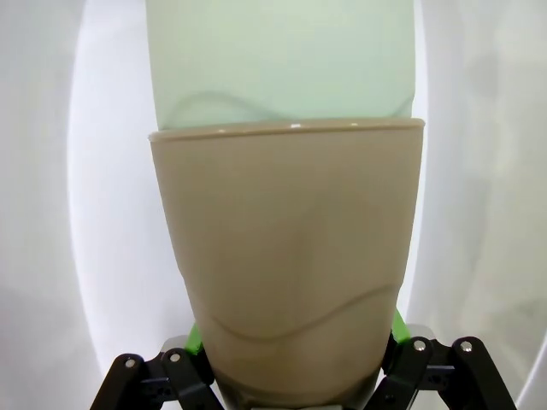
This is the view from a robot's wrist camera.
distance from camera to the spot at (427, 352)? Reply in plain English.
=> The camera's distance to the spot at (427, 352) comes out to 0.086 m.
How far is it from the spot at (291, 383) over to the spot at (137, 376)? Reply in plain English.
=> The estimated distance from the spot at (137, 376) to the spot at (291, 383) is 0.049 m.
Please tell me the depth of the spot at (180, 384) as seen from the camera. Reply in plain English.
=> The estimated depth of the spot at (180, 384) from the camera is 0.082 m.
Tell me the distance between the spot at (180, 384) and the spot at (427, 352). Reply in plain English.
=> In the real scene, the spot at (180, 384) and the spot at (427, 352) are separated by 0.080 m, point to point.
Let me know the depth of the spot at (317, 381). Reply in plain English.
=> From where the picture was taken, the spot at (317, 381) is about 0.084 m away.
